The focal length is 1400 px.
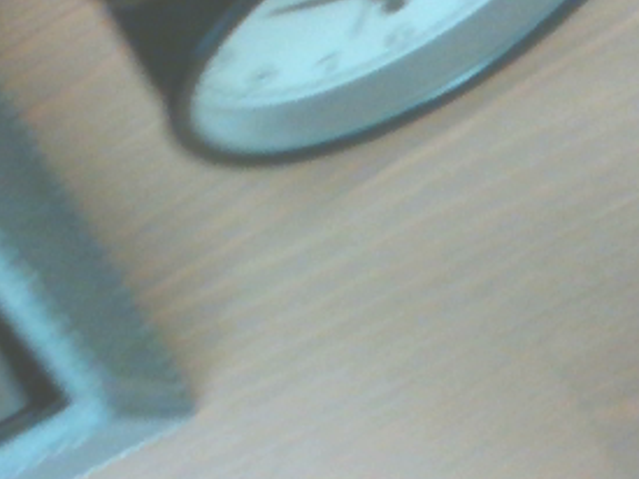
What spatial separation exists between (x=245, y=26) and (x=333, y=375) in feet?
0.287

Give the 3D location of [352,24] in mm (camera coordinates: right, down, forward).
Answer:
(6, -40, 261)

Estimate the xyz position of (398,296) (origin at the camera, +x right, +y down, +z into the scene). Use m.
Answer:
(0.017, 0.012, 0.296)

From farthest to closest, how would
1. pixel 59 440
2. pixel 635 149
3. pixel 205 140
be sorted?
pixel 635 149, pixel 205 140, pixel 59 440

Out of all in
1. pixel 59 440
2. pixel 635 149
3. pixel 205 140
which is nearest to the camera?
pixel 59 440

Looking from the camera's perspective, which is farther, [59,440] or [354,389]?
[354,389]

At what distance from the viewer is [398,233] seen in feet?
0.971

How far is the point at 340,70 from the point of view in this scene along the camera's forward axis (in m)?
0.273

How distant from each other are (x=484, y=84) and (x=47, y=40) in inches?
3.72

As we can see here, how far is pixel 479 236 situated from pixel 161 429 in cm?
7.8

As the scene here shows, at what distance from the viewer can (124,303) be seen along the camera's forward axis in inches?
11.35

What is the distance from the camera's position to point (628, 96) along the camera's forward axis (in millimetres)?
293

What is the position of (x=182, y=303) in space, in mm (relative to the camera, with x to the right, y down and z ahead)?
(-29, 14, 299)

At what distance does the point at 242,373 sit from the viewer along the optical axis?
29.8 cm

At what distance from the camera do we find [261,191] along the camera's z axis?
0.980 ft

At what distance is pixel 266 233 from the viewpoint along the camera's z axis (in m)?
0.298

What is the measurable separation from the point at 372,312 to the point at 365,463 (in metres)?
0.032

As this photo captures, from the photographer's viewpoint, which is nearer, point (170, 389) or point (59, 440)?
point (59, 440)

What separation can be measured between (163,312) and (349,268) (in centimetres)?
4.1

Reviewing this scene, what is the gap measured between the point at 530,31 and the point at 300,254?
0.066m

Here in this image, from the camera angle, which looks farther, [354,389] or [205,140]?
[354,389]

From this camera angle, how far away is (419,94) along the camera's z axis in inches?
11.22

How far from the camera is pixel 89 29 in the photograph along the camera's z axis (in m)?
0.307
